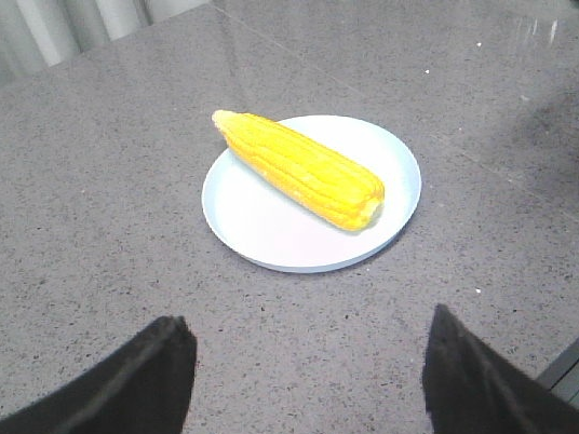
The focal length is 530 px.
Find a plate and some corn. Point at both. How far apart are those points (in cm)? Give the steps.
Plate: pixel (267, 227), depth ≈ 43.6 cm
Corn: pixel (336, 188), depth ≈ 40.1 cm
Gap in the image plane ≈ 6.2 cm
Depth gap = 43.6 - 40.1 = 3.5 cm
Distance = √(gap in the image plane² + depth gap²) = √(6.2² + 3.5²) = 7.1 cm
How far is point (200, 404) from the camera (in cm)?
34.3
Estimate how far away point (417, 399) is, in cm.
33.1
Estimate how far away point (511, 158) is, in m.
0.47
